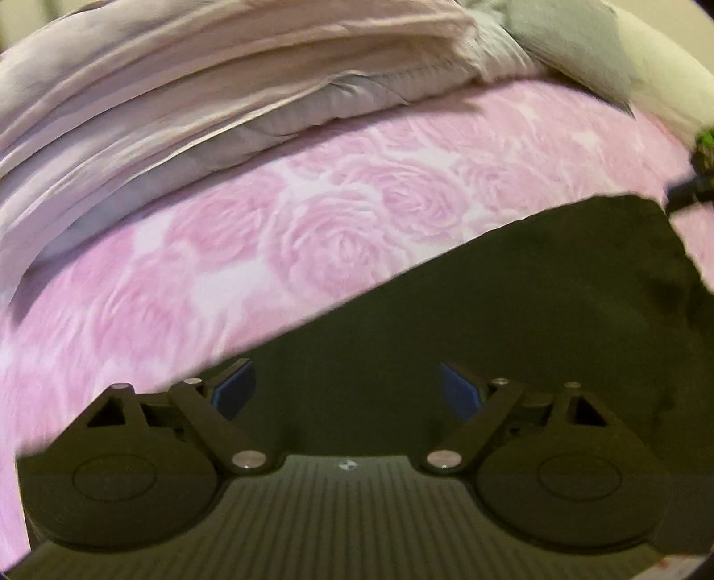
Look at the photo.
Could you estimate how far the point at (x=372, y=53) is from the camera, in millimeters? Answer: 365
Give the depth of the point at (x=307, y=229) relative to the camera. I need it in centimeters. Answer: 31.5
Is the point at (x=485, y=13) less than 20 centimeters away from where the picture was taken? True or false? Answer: False
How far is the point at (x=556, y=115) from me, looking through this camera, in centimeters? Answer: 45.6
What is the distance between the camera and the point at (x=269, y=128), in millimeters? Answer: 362
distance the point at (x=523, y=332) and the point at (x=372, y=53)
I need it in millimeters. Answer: 382
